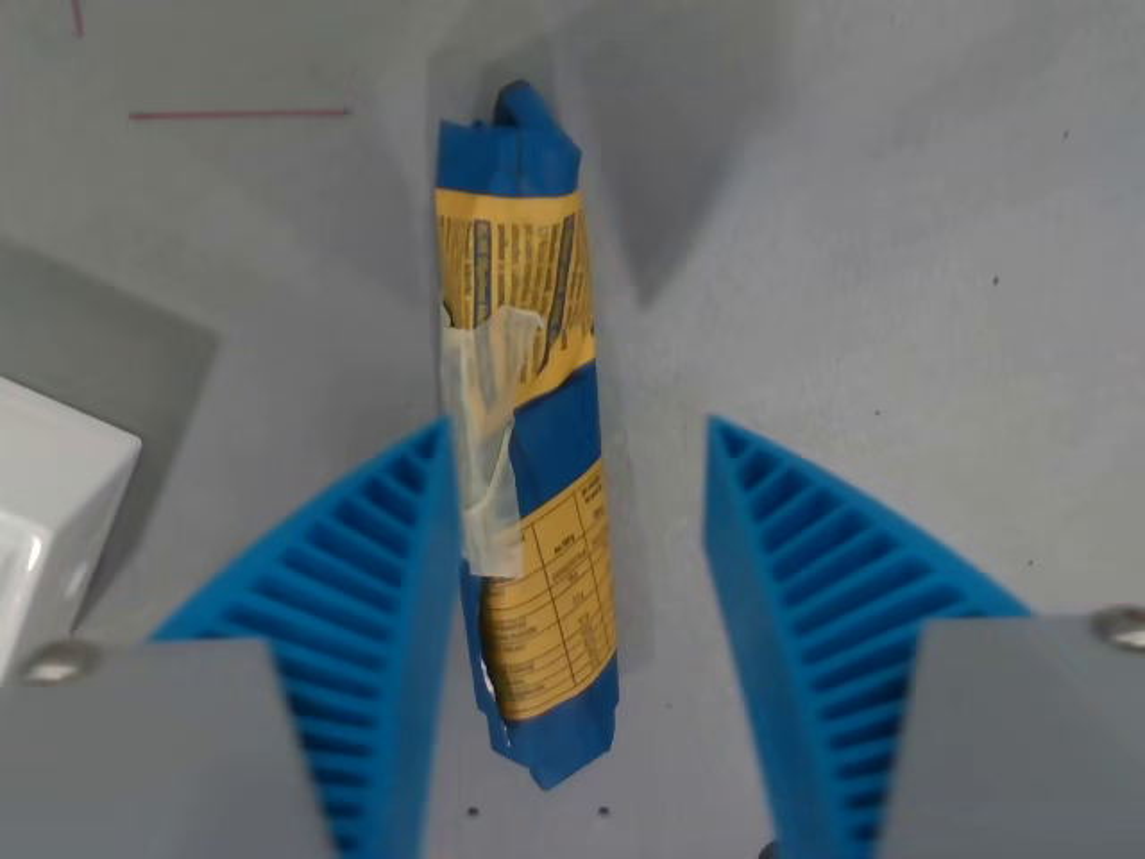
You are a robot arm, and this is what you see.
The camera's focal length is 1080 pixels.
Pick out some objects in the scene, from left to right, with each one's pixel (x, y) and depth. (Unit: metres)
white box: [65, 473], 0.231 m
blue and yellow wrapper: [542, 641], 0.239 m

